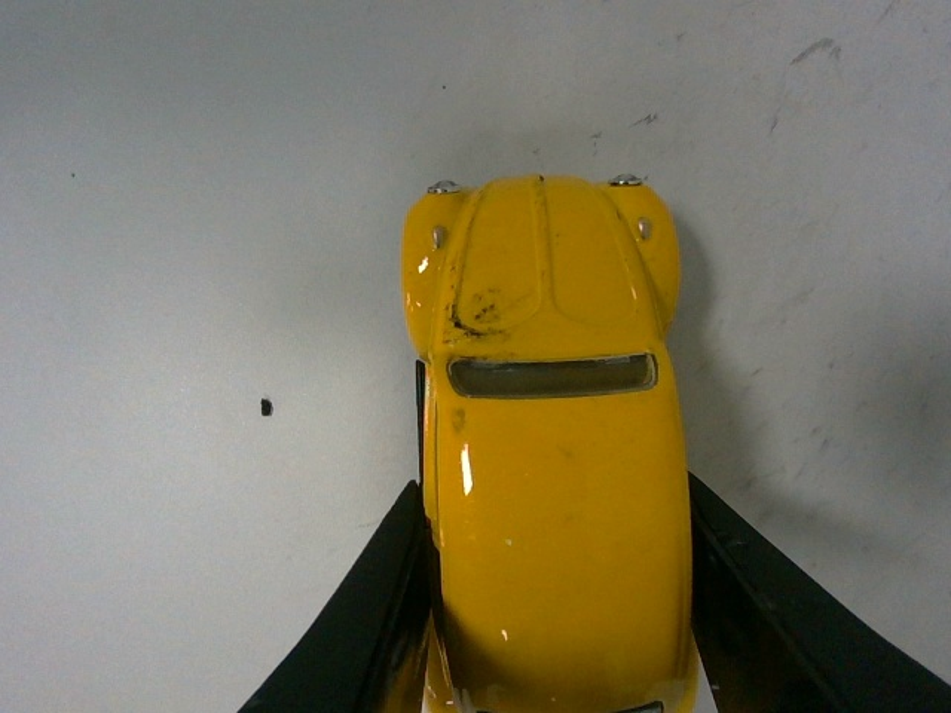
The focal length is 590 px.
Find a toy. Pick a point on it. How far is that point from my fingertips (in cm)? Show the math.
Where the fingertips would meet: at (522, 496), depth ≈ 10.0 cm
Toy: at (540, 281), depth ≈ 8.9 cm
Forward = object depth - fingertip depth = 8.9 - 10.0 = -1.1 cm
Right of the fingertips ≈ 0.2 cm
Down from the fingertips ≈ -3.5 cm
Total distance = sqrt(forward^2 + right^2 + down^2) = sqrt((-1.1)^2 + 0.2^2 + (-3.5)^2) = 3.7 cm
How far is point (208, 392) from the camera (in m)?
0.119
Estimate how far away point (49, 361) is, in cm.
12.1
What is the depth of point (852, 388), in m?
0.118
